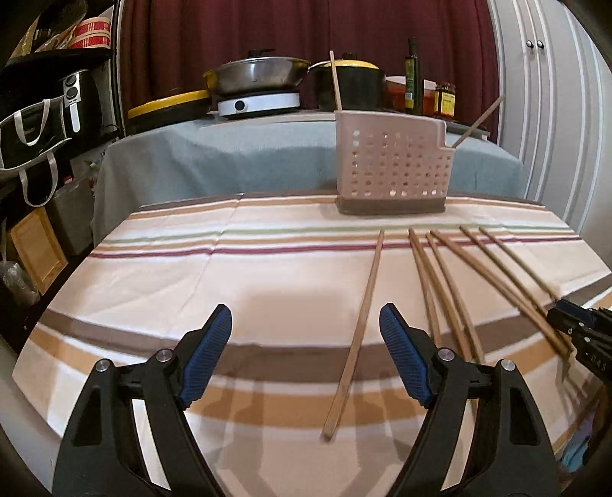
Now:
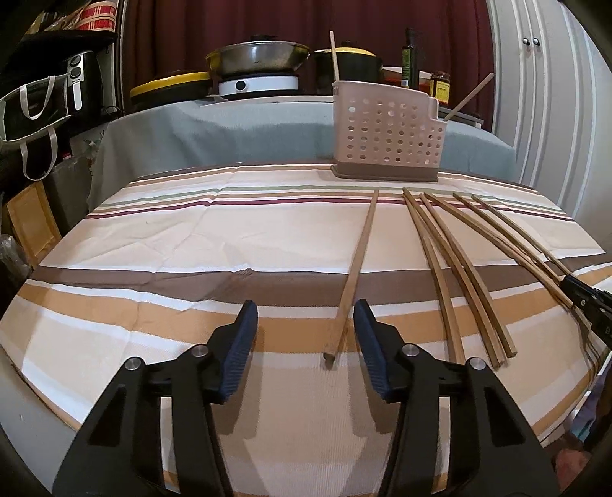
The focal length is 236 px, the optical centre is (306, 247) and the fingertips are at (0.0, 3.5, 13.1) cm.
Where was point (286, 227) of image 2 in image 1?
[289, 284]
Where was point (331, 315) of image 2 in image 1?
[330, 392]
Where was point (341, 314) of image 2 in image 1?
[340, 391]
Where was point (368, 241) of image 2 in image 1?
[371, 302]
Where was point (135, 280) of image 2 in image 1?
[145, 345]
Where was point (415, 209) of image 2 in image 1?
[420, 256]
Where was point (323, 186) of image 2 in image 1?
[326, 228]
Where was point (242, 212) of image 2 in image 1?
[245, 265]
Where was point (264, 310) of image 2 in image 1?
[266, 386]
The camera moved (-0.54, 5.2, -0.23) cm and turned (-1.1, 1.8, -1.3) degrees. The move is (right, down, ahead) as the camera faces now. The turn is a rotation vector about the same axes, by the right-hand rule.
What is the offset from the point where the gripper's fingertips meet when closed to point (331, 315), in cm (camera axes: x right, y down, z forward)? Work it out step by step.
Same point in image 1: (330, 392)
Lens distortion: too large to triangulate
Estimated depth ≈ 14.0 cm
Right of the camera = (x - centre x) × depth / focal length = (331 - 306) × 14.0 / 236 = 1.5 cm
Down from the camera = (y - centre y) × depth / focal length = (315 - 247) × 14.0 / 236 = 4.0 cm
Offset = (right, down, depth) - fingertips = (1.5, 4.0, 14.0) - (0.0, 3.5, 13.1) = (1.5, 0.5, 0.9) cm
Between the fingers? maybe
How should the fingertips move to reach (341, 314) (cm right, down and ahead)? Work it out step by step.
Same point in image 1: (340, 391)
Lens distortion: too large to triangulate
Estimated depth ≈ 14.0 cm
Right of the camera ≈ 2.2 cm
Down from the camera ≈ 4.1 cm
Offset = (right, down, depth) - fingertips = (2.2, 4.1, 14.0) - (0.0, 3.5, 13.1) = (2.2, 0.6, 0.9) cm
Between the fingers? maybe
